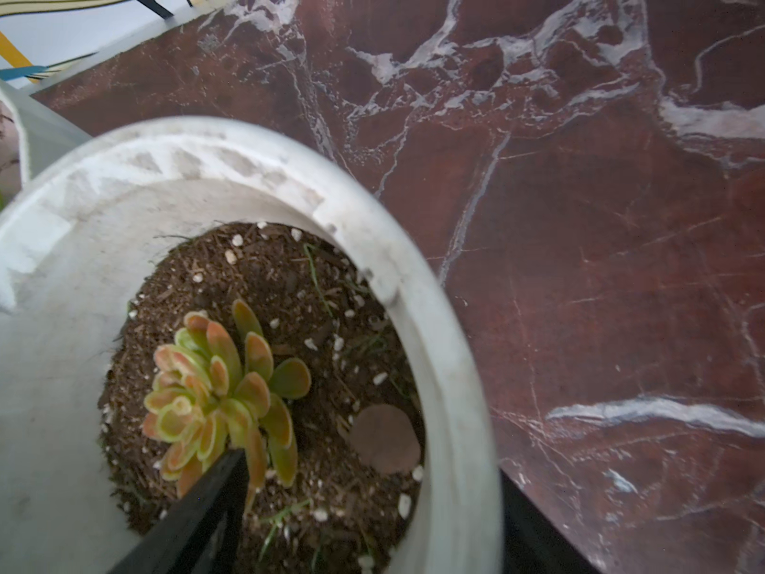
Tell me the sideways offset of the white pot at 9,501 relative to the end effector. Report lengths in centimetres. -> 11.5 cm left
